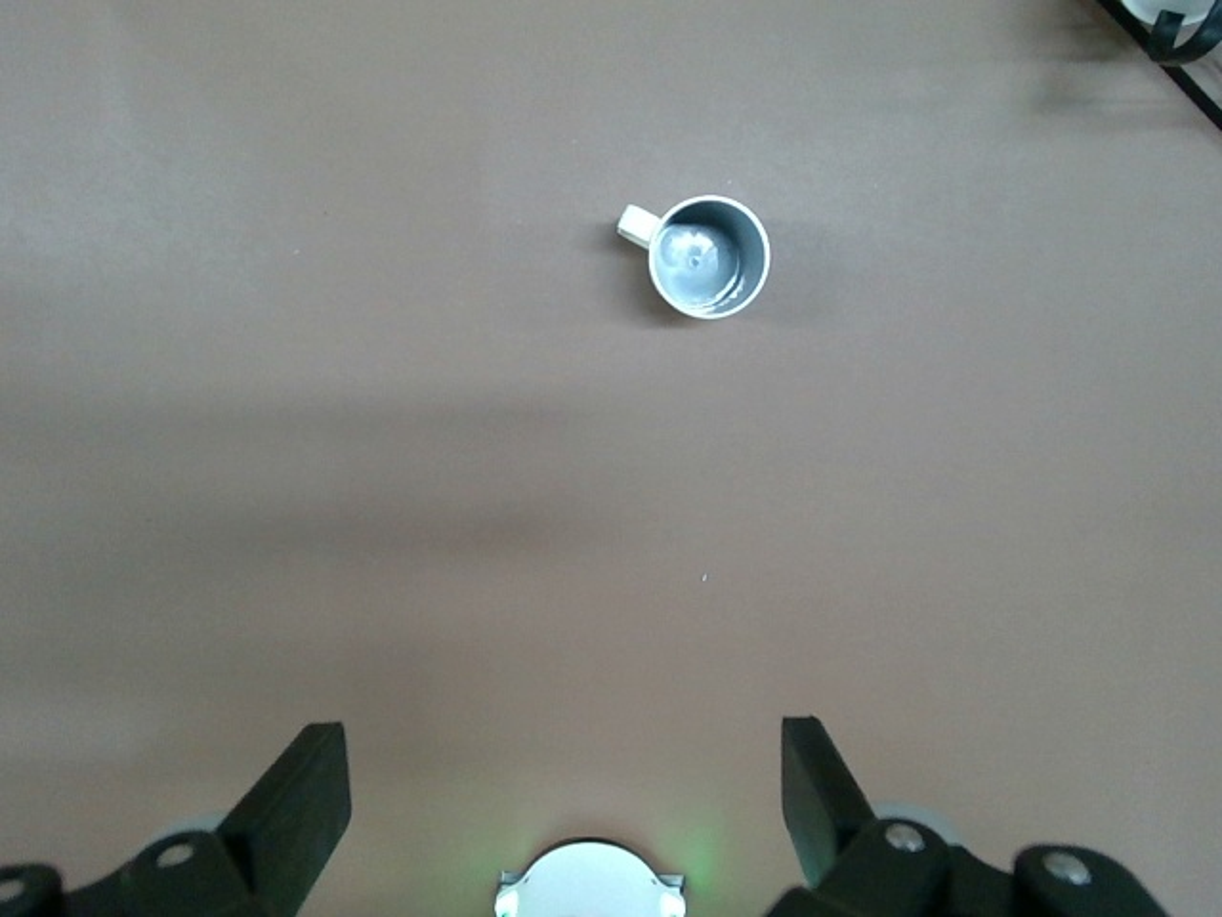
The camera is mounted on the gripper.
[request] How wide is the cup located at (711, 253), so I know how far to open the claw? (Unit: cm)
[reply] 9.4 centimeters
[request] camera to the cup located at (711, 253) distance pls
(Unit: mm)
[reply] 582 millimeters
